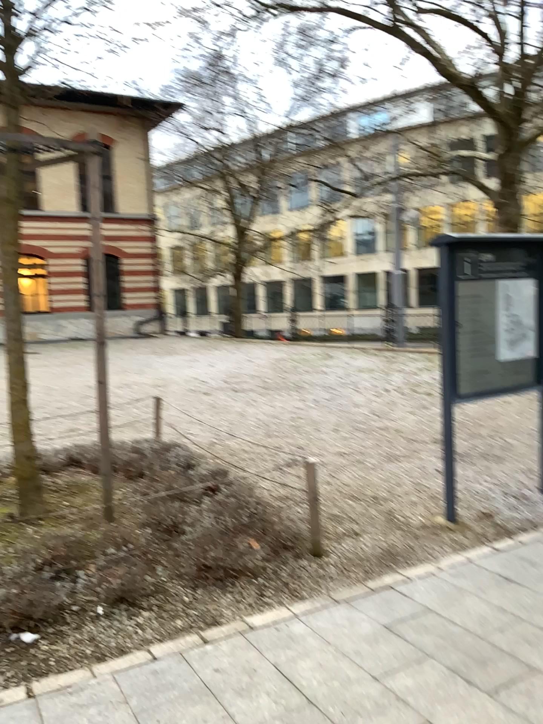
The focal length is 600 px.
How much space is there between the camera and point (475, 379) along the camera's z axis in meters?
4.21

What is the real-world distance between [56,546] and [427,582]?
2.07m

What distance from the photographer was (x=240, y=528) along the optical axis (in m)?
3.81

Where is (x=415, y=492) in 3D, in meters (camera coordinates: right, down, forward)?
(1.15, 1.09, 4.73)

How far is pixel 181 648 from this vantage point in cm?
266

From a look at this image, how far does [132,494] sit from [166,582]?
1085 millimetres

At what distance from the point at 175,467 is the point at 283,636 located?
2.19m

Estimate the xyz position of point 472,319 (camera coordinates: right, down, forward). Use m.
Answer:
(1.41, -0.24, 4.19)

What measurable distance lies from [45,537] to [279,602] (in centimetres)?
141

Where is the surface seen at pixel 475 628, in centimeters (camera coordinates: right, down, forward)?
(94, 126, 276)

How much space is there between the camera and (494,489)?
185 inches

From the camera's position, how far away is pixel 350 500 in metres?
4.65

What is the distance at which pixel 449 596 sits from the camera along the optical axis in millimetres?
3061

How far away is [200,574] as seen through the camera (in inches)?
133

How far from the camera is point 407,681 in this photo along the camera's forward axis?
2369 mm

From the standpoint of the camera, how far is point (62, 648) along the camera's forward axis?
2.66 meters

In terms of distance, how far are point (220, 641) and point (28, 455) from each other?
6.81ft
